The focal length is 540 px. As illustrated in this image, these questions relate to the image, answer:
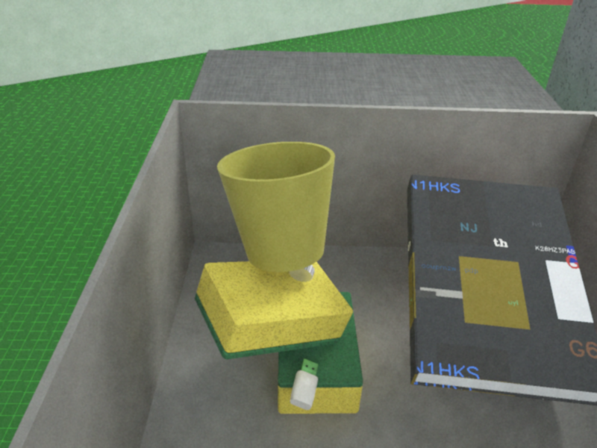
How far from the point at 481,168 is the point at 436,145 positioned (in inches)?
2.16

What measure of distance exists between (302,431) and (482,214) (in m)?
0.22

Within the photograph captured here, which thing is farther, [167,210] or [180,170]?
[180,170]

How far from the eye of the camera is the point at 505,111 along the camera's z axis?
1.656 ft

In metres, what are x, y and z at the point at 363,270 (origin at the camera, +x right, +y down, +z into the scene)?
(0.068, 0.049, 0.572)

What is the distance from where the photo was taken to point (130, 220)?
1.204 ft

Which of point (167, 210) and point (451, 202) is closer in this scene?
point (451, 202)

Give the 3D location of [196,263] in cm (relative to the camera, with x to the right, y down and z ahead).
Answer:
(-10.9, 4.2, 57.5)

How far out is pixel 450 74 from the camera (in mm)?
1032

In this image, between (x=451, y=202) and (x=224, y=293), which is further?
(x=451, y=202)

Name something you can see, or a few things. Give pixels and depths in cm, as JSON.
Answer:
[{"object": "cup", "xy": [280, 205], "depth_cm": 36.4}, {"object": "sponge", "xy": [269, 309], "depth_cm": 38.9}, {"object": "plug", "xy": [304, 385], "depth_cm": 39.5}, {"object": "book", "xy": [497, 292], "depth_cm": 37.3}]

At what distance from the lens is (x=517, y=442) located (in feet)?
1.37

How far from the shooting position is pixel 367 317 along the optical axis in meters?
0.52

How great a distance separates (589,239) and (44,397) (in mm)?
473

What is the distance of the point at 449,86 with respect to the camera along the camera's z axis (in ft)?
3.23

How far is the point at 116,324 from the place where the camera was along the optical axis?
34.5 cm

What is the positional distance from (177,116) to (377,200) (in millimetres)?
219

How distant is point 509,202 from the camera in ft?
1.40
